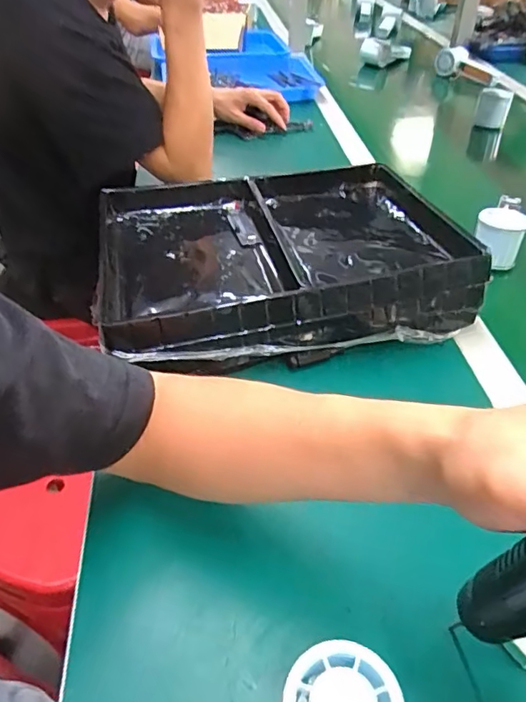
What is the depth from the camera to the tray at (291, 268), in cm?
60.4
